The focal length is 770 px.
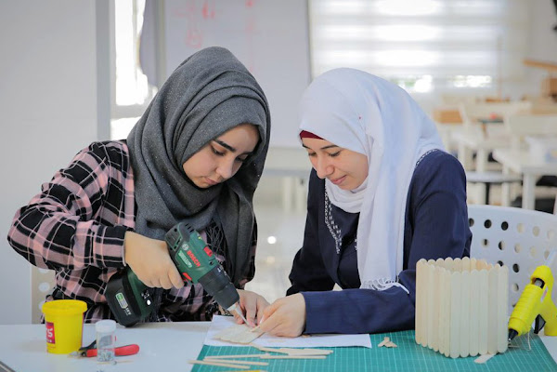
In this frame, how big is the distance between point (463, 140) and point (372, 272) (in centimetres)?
496

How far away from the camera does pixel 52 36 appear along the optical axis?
2689 mm

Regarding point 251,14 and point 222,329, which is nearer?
point 222,329

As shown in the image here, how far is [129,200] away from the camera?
192 centimetres

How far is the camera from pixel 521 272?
7.13 ft

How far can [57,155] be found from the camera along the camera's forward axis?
270 cm

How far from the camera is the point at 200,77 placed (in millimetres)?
1871

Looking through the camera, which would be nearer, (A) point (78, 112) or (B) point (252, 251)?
(B) point (252, 251)

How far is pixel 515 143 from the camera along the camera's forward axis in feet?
17.6

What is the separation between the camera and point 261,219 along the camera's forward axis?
7059 millimetres

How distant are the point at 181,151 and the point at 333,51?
774cm

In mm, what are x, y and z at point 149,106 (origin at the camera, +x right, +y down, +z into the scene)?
(-326, -201, 1953)

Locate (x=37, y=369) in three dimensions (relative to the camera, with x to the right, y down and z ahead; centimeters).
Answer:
(-45, 34, 143)

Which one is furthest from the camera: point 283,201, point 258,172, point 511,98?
point 511,98

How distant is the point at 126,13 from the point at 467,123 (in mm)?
4504

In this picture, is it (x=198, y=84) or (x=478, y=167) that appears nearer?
(x=198, y=84)

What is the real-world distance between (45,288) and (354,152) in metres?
0.94

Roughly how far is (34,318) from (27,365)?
0.72 meters

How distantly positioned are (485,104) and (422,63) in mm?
2753

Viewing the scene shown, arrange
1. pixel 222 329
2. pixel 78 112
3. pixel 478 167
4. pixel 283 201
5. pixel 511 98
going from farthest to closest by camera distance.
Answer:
1. pixel 511 98
2. pixel 283 201
3. pixel 478 167
4. pixel 78 112
5. pixel 222 329

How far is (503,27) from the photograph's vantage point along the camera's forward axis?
9641mm

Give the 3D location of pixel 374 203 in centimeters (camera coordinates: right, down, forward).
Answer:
(23, 4, 181)

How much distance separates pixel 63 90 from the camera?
8.86ft
